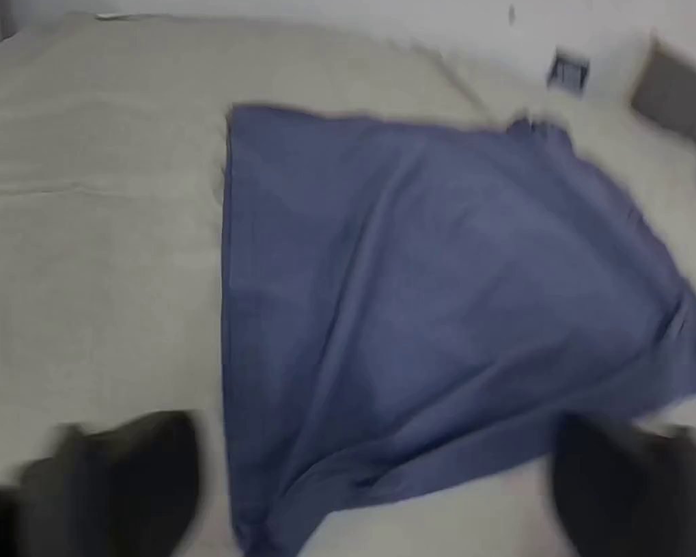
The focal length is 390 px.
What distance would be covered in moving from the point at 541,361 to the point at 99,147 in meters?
0.523

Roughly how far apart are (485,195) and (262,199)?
0.278 metres

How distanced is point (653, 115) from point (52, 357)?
63.36 inches

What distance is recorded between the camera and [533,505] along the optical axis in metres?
0.233

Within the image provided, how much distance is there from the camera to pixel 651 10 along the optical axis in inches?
35.94

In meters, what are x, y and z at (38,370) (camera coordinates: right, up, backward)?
(-0.214, -0.070, -0.213)

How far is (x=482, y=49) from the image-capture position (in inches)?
41.32

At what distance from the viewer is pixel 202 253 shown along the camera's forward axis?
1.035 feet

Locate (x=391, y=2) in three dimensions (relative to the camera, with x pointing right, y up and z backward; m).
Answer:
(0.119, 0.792, -0.926)

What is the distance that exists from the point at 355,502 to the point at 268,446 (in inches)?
2.53

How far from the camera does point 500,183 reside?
0.497m

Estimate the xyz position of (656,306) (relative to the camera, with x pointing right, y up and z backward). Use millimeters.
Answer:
(384, -46, -388)

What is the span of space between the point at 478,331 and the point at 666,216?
22.02 inches

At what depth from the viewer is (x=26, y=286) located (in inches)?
9.86

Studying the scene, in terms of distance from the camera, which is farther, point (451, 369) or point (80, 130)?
point (80, 130)

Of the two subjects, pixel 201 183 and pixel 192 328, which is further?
pixel 201 183

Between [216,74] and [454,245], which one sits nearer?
[454,245]

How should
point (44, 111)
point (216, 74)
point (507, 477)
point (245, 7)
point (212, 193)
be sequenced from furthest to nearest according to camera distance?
1. point (245, 7)
2. point (216, 74)
3. point (44, 111)
4. point (212, 193)
5. point (507, 477)

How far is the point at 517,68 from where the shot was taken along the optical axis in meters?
1.101

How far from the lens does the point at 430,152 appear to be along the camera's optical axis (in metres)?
0.511

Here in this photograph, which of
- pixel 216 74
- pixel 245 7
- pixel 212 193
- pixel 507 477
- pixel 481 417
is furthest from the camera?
pixel 245 7

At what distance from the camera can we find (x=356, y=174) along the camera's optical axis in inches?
17.29

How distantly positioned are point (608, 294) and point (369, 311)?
0.295 metres
